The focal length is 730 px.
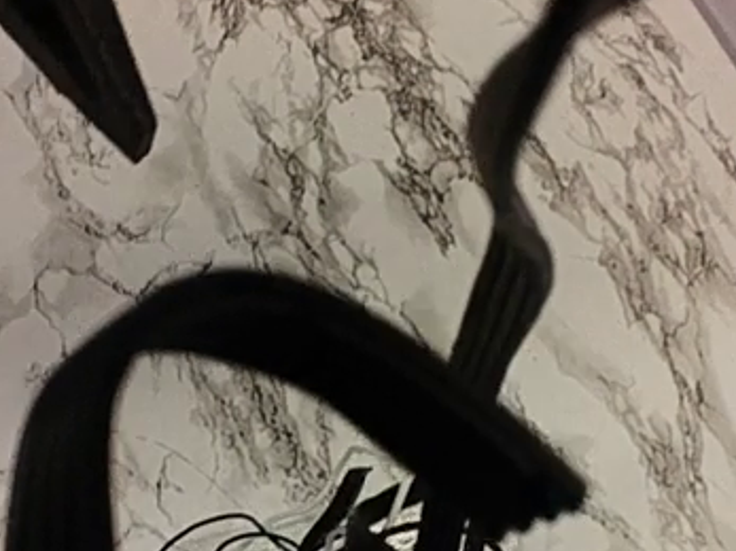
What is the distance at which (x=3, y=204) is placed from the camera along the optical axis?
1.289 feet

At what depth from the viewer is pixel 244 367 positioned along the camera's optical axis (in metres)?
0.37

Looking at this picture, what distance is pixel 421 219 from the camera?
43.1 cm

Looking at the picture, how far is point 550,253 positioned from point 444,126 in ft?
0.35

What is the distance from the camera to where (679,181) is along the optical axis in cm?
48.3

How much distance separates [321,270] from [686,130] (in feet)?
0.98

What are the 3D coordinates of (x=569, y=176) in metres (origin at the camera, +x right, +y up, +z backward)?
(0.131, 0.066, -0.465)

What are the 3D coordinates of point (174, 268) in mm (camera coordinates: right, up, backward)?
(-105, 5, -392)

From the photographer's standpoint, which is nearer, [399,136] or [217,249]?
[217,249]

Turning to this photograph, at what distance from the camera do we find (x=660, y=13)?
0.56 meters

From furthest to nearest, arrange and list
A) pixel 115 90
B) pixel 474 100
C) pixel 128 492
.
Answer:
pixel 474 100
pixel 128 492
pixel 115 90

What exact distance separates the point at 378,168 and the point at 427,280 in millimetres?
78

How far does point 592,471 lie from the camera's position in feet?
1.25

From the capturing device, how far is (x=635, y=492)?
0.38 metres

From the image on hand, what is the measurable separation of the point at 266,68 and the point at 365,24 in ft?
0.27

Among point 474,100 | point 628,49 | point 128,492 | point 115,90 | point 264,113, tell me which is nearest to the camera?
point 115,90

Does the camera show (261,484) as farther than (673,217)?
No

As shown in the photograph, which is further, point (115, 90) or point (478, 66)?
point (478, 66)

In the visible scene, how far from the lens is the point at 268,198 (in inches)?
16.56

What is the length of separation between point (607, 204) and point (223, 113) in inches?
9.87

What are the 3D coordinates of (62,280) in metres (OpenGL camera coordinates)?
(-0.167, -0.001, -0.379)

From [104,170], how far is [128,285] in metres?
0.08

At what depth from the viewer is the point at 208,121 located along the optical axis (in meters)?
0.44
